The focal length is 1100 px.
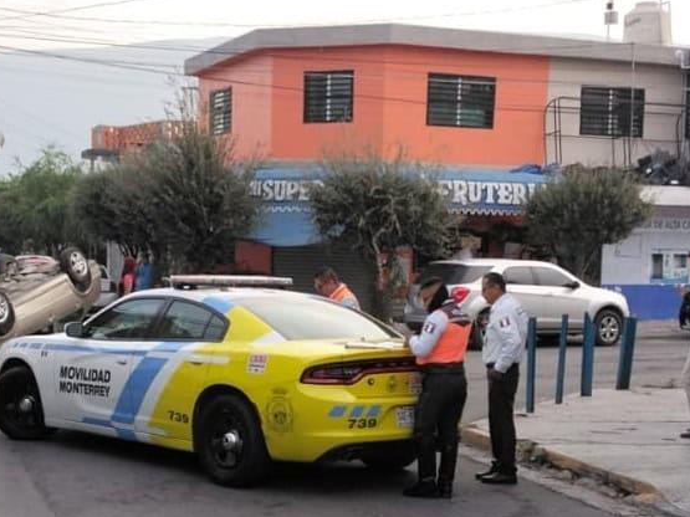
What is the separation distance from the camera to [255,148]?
92.9ft

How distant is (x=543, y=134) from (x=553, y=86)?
51.8 inches

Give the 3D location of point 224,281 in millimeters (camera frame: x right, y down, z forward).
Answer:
(-1108, 211, 10067)

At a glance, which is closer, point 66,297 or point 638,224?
point 66,297

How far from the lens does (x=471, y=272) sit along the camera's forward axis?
65.0 ft

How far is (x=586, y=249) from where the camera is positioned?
25.7m

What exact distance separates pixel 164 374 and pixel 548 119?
2227cm

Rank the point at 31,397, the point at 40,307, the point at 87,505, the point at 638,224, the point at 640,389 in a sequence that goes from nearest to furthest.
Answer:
1. the point at 87,505
2. the point at 31,397
3. the point at 640,389
4. the point at 40,307
5. the point at 638,224

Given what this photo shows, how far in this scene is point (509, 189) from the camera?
26157 millimetres

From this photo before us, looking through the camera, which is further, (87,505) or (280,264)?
(280,264)

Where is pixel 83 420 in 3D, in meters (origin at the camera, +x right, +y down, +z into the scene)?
(-2.25, 1.40, 9.39)

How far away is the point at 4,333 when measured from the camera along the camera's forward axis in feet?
61.4

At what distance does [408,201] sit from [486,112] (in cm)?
690

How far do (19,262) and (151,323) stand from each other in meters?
13.3

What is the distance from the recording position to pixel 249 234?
25.2m

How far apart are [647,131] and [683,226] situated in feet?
9.89

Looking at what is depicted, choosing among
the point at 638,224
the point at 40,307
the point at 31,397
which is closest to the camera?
the point at 31,397

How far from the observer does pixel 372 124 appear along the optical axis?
2755 cm

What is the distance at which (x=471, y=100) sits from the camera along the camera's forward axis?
28.5 meters

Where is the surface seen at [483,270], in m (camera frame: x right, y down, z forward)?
(2.49, 0.21, 19.87)

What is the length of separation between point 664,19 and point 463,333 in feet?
88.8

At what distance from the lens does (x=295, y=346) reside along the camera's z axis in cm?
803

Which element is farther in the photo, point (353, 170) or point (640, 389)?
point (353, 170)
